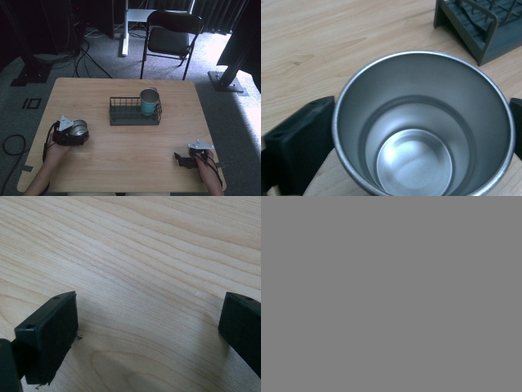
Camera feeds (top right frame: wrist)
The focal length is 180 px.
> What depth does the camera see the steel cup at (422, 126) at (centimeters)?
12cm
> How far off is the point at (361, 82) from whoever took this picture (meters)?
0.09m
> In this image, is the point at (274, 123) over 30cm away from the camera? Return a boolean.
false
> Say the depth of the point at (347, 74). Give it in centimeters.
21cm
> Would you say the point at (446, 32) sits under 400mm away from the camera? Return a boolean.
true
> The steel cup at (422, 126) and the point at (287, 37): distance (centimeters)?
24cm
